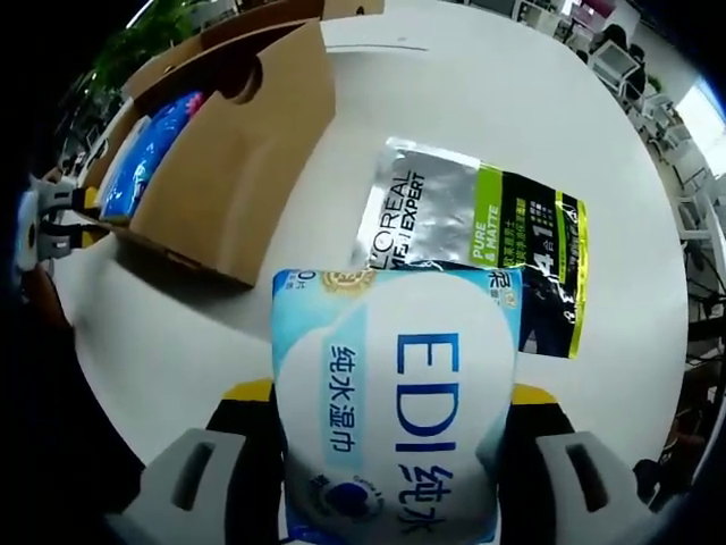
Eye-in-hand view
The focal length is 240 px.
camera-to-point at (353,299) distance: 7 cm.
camera-to-point at (438,468) distance: 5 cm.
camera-to-point at (475,139) distance: 15 cm.
camera-to-point at (293,251) distance: 14 cm.
camera-to-point at (353,380) distance: 6 cm.
camera-to-point at (235,110) distance: 7 cm.
